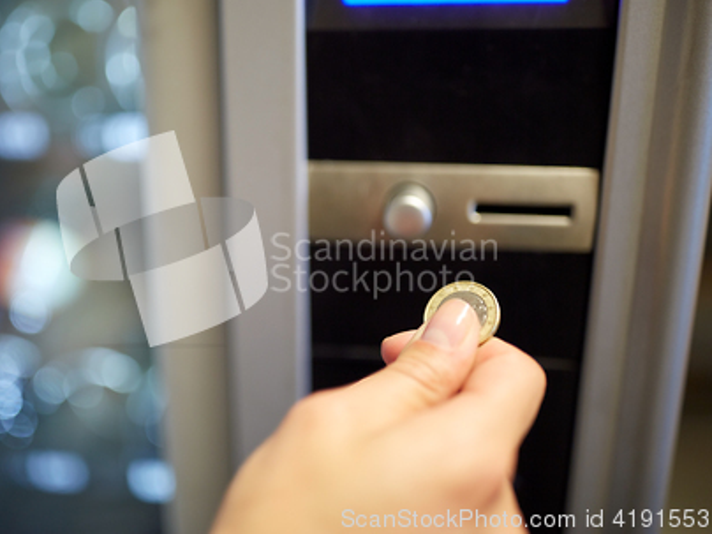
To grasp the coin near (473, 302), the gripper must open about 2.3 centimetres.
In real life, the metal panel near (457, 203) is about 11.0 centimetres long.
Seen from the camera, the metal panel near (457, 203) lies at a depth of 35.6 centimetres.
